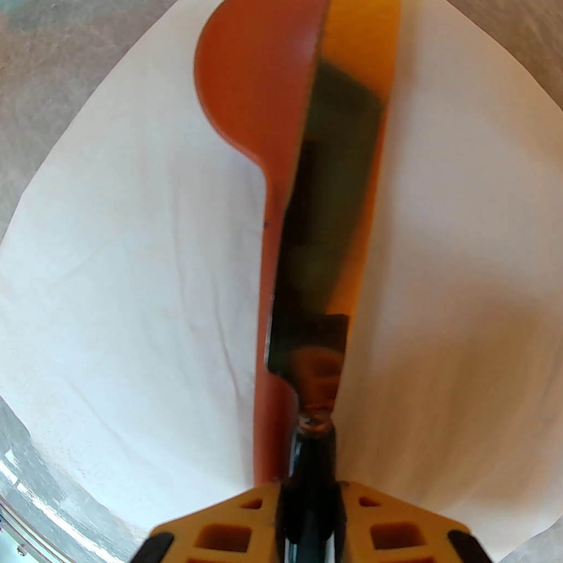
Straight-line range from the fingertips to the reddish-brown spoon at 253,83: ten centimetres.
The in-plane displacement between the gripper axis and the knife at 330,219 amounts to zero centimetres right and seven centimetres up.
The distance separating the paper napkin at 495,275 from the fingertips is seven centimetres.
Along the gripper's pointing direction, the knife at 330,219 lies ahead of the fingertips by one centimetre.
